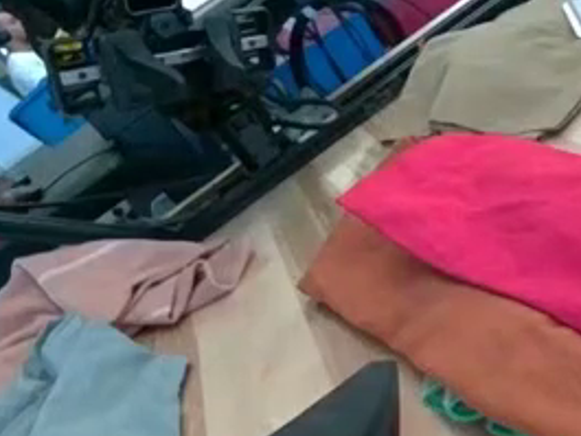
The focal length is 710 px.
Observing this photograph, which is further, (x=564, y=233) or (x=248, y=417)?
(x=248, y=417)

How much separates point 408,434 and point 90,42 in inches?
16.20

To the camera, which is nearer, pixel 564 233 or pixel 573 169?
pixel 564 233

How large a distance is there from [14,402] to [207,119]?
31.5cm

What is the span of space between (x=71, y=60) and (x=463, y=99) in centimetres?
30.3

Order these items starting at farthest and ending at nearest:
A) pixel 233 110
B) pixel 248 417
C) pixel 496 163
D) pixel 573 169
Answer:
pixel 233 110 > pixel 248 417 > pixel 496 163 > pixel 573 169

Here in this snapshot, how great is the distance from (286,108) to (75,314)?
331 millimetres

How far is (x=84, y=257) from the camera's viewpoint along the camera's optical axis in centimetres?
75.9

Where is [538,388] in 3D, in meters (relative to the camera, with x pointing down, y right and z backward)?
(0.063, 0.091, -0.247)

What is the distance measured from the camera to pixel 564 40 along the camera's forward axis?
55.4cm

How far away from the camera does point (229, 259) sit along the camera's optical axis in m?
0.669

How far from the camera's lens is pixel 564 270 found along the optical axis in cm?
28.5

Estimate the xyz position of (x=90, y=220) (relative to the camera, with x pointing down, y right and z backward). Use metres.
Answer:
(0.005, -0.215, -0.871)

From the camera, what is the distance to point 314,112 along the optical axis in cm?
79.9

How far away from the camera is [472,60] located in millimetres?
597

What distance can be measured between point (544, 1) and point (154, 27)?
338 mm

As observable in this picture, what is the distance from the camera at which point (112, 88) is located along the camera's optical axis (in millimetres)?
604

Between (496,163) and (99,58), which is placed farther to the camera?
(99,58)

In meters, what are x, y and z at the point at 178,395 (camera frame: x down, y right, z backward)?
(0.124, -0.075, -0.518)

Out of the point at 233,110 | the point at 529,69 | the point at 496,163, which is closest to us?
the point at 496,163

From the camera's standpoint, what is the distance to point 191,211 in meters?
0.811

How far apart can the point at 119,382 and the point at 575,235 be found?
367 millimetres

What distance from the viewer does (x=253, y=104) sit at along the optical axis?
74.5 centimetres
